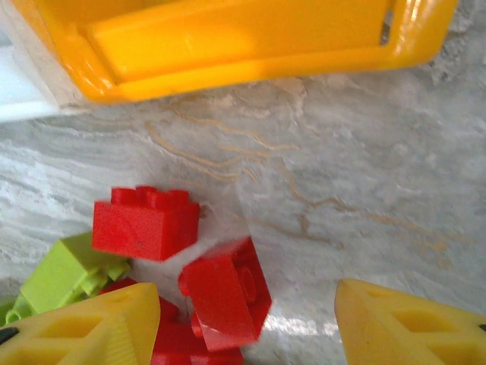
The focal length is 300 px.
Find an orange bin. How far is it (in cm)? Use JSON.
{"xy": [124, 49], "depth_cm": 9.5}
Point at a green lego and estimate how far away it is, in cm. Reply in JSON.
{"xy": [73, 271], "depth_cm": 11.7}
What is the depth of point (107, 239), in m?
0.11
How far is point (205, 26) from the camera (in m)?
0.09
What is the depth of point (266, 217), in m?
0.13
